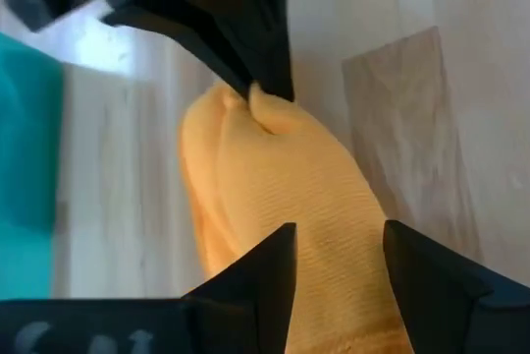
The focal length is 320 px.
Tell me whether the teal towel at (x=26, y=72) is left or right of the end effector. left
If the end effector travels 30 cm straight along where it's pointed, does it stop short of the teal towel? nope
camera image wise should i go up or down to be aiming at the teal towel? up
